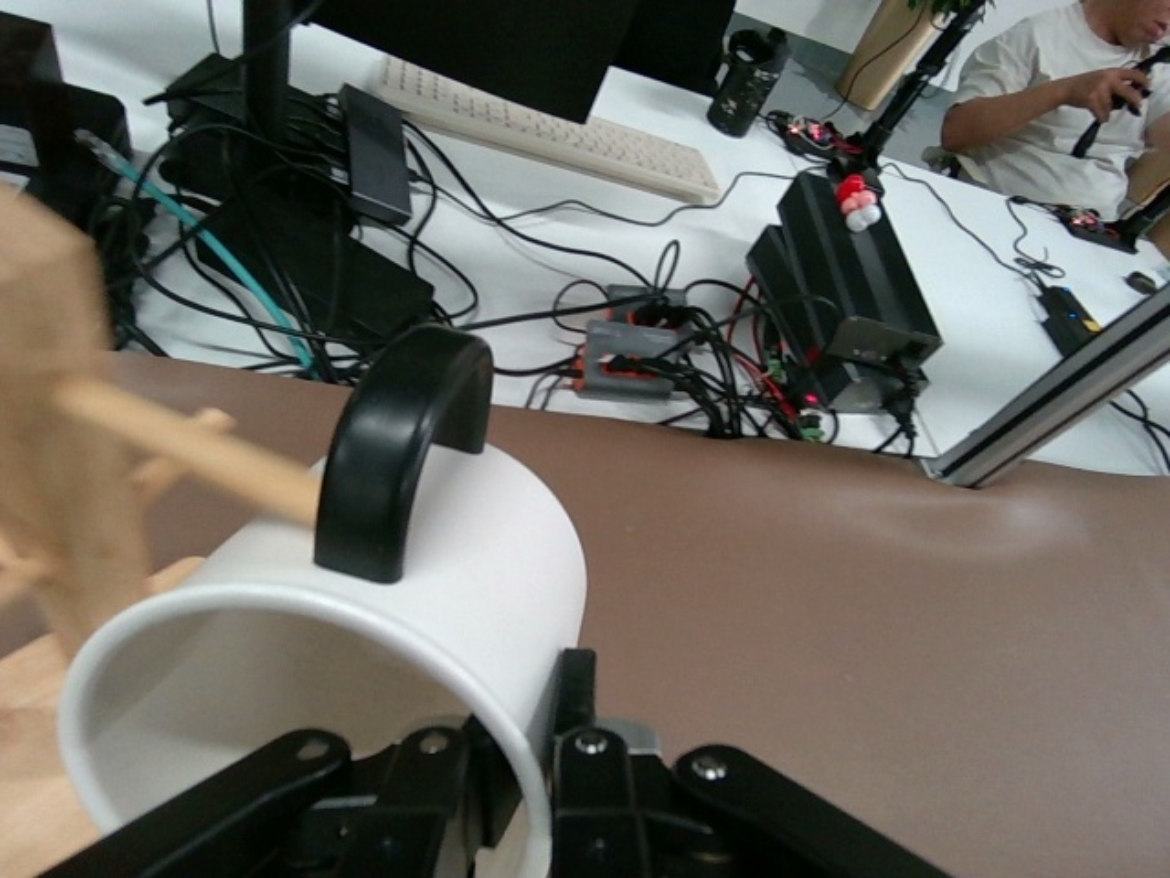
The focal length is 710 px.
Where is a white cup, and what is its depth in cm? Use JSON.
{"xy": [275, 644], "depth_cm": 18.2}
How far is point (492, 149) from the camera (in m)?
0.834
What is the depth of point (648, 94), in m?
1.076
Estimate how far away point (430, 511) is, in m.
0.142
